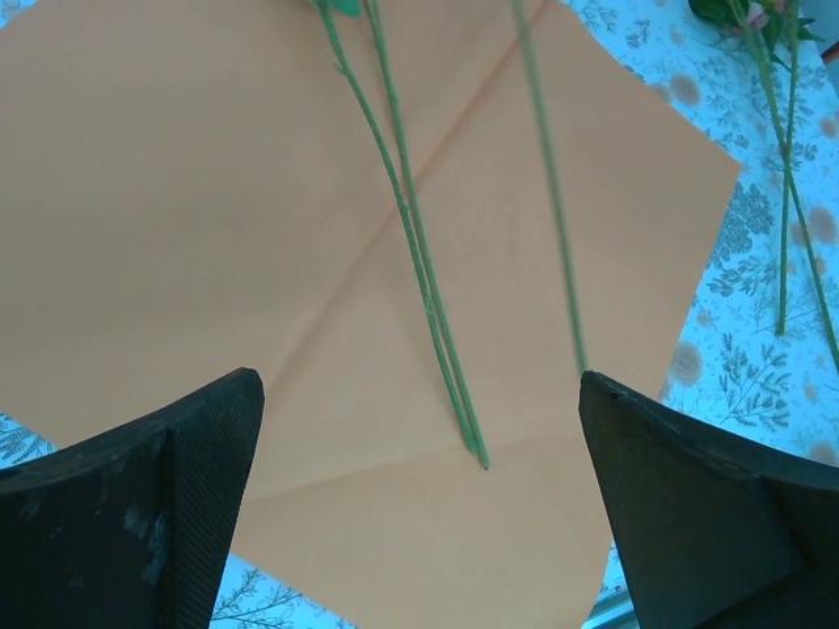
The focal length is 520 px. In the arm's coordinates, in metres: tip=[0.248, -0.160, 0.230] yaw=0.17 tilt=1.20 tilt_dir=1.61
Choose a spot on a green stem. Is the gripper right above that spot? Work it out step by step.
Green stem: at (426, 256)
Where the gripper would land: (314, 436)
Error right in the image ~ 0.076 m
Error up in the image ~ 0.140 m
Image right, in the arm's axes = (cos(yaw), sin(yaw)) = (cos(0.17), sin(0.17)) = (0.986, 0.169)
Image up, in the arm's axes = (-sin(yaw), cos(yaw)) = (-0.169, 0.986)
Move = error right * image right + error up * image up = 0.076 * (0.986, 0.169) + 0.140 * (-0.169, 0.986) = (0.051, 0.151) m
New position = tip + move = (0.248, -0.160) + (0.051, 0.151) = (0.299, -0.009) m
Length of the move = sqrt(0.051**2 + 0.151**2) = 0.159 m
Lined up (within 0.02 m)? 0.159 >= 0.02, so no
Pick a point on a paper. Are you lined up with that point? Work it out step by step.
Paper: at (202, 228)
Where the gripper would land: (314, 436)
Error right in the image ~ -0.088 m
Error up in the image ~ 0.137 m
Image right, in the arm's axes = (cos(yaw), sin(yaw)) = (cos(0.17), sin(0.17)) = (0.986, 0.169)
Image up, in the arm's axes = (-sin(yaw), cos(yaw)) = (-0.169, 0.986)
Move = error right * image right + error up * image up = -0.088 * (0.986, 0.169) + 0.137 * (-0.169, 0.986) = (-0.110, 0.120) m
New position = tip + move = (0.248, -0.160) + (-0.110, 0.120) = (0.138, -0.040) m
Length of the move = sqrt((-0.110)**2 + 0.120**2) = 0.163 m
Lined up (within 0.02 m)? 0.163 >= 0.02, so no
